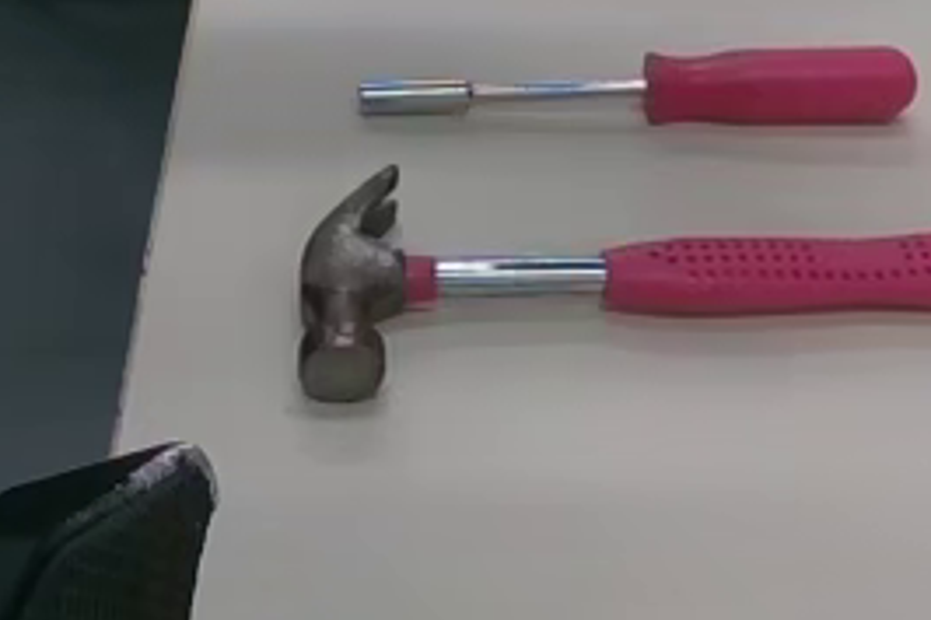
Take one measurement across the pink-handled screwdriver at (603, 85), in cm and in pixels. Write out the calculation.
Physical span ≈ 17.1 cm
Edges: (362, 85), (915, 85)
Span in the image = 915 - 362 = 553 px
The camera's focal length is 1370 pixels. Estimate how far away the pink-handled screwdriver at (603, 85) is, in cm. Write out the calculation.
Distance from the camera = focal length · physical span / span in the image = 1370 · 17.1 / 553 = 42.4 cm
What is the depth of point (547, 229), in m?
0.383
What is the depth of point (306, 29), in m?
0.454
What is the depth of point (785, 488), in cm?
31.7
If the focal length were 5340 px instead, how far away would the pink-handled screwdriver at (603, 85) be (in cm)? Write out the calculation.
Distance from the camera = focal length · physical span / span in the image = 5340 · 17.1 / 553 = 165.1 cm
